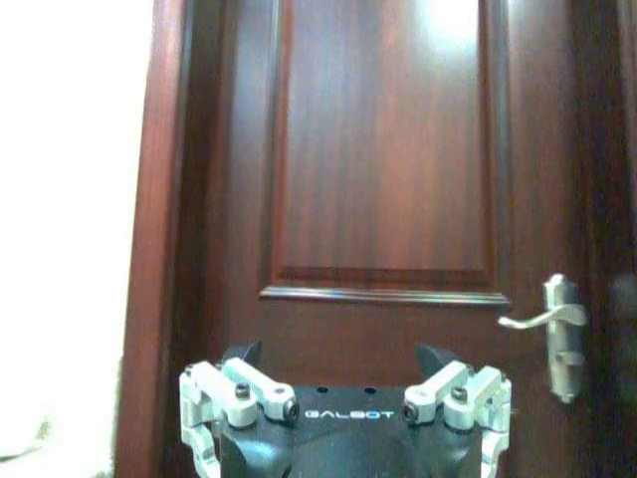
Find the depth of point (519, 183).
Around 559 mm

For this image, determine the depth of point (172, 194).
Around 574 mm

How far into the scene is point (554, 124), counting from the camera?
Around 557 mm

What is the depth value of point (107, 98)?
Around 636 mm

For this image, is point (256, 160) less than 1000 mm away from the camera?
Yes

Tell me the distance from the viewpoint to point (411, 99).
Around 613 mm

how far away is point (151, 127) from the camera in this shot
Around 581 mm

